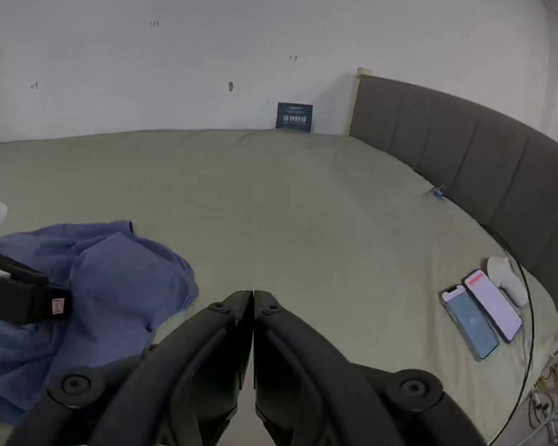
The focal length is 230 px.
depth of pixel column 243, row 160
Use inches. Approximately 24.8in.
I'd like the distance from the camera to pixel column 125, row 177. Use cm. I'd say 47.3cm.
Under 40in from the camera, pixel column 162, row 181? Yes
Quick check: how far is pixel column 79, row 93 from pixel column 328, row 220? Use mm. Straight line: 1102mm.
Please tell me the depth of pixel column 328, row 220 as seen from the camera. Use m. Somewhere near 0.449m.
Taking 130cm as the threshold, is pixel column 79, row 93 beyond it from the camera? No
